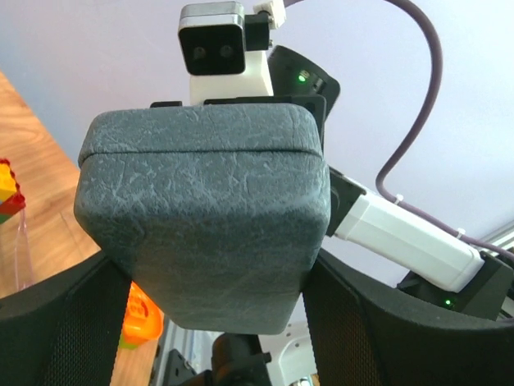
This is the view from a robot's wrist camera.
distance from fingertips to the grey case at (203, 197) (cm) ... 7.5
